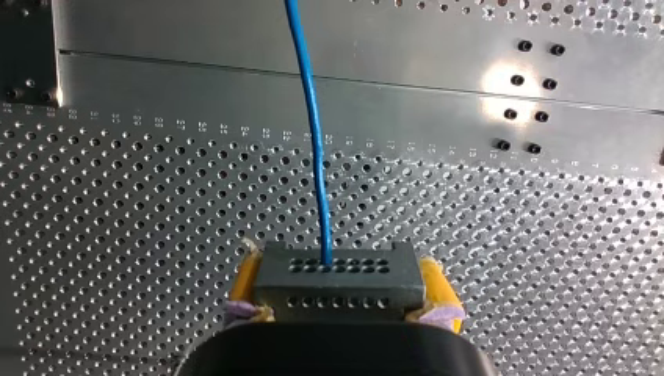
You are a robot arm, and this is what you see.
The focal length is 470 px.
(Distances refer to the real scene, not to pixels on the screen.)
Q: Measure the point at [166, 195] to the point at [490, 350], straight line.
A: 38.3 cm
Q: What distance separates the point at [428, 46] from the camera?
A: 42.4 cm
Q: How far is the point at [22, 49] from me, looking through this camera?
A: 41.9 cm
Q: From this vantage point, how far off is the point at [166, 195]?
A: 46.5 cm
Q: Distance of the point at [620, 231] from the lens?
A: 48.0 cm
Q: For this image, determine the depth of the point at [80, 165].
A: 45.5 cm
